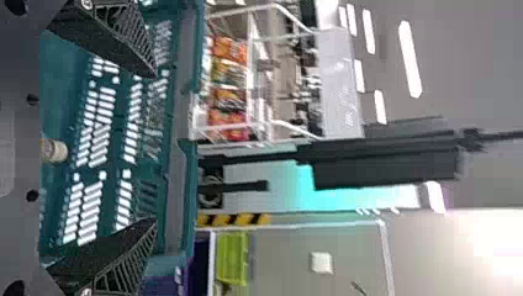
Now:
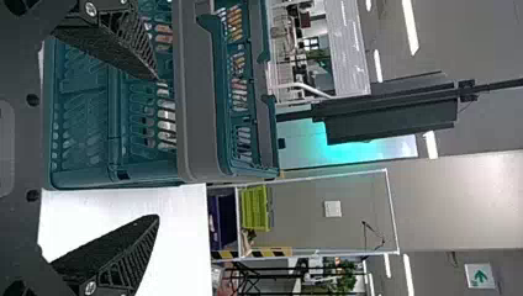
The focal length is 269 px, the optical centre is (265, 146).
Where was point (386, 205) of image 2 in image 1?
[382, 263]
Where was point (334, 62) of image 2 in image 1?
[325, 101]
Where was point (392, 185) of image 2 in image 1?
[389, 240]
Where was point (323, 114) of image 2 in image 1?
[309, 156]
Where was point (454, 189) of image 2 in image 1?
[460, 249]
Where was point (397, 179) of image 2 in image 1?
[396, 234]
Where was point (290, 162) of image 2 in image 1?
[277, 205]
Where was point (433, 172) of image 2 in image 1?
[436, 227]
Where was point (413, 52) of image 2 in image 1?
[417, 95]
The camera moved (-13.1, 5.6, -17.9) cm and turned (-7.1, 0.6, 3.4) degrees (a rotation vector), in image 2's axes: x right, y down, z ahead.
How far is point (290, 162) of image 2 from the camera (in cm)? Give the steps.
Match in image 1: (277, 205)
Lens distortion: small
Without the rotation = (277, 205) rotated by (7.1, -0.6, -3.4) degrees = (276, 170)
Shift in x = 276 - 290 = -14 px
Pixels from centre = 276 - 265 = 11 px
Depth = (focal length * move right - pixels from centre * move ahead) / shift = (269 * (-13.1) - 11 * (-17.9)) / (-14) = (-3523.9 - (-196.9)) / (-14) = -3327 / (-14) = 237.6 cm
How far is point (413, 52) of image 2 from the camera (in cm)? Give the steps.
Match in image 1: (417, 95)
Lens distortion: small
Without the rotation = (417, 95) rotated by (7.1, -0.6, -3.4) degrees = (414, 51)
Shift in x = 414 - 413 = 1 px, too small to triangulate
Estimated depth: about 405.2 cm
